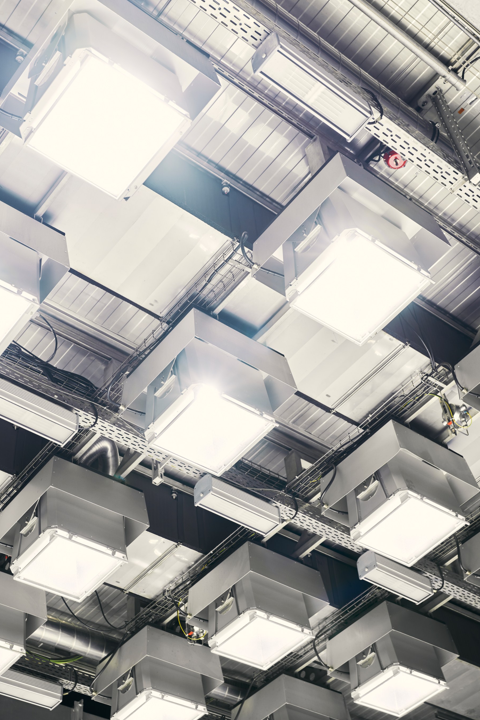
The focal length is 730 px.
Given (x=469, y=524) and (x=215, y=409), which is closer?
(x=215, y=409)

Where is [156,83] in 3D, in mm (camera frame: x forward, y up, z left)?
(3557, 1344, 408)

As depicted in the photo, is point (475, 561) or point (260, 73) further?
point (475, 561)

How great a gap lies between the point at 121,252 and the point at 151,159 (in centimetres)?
95

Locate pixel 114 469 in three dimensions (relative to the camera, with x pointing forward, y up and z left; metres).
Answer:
(5.68, -0.86, 0.98)

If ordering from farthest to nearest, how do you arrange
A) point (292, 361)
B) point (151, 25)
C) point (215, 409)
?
point (292, 361)
point (215, 409)
point (151, 25)

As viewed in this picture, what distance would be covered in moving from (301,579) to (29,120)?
14.0 feet

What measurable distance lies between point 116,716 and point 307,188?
4656mm

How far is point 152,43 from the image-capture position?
3706mm

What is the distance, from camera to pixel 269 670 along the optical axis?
7.18 meters

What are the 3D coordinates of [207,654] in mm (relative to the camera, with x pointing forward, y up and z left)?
(6544, -2653, 291)

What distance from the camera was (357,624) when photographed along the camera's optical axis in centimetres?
658

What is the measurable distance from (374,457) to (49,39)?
3.48m

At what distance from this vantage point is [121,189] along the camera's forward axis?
3.90 metres

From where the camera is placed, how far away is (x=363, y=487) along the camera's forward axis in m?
5.41

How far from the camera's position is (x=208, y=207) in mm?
4604

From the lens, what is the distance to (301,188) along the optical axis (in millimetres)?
4781

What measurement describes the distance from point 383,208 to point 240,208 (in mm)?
970

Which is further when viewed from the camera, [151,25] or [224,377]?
[224,377]

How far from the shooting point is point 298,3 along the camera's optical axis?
4190mm

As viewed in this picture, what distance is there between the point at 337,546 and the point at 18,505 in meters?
3.03

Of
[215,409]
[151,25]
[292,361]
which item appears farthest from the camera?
[292,361]

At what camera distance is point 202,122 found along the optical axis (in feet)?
14.8
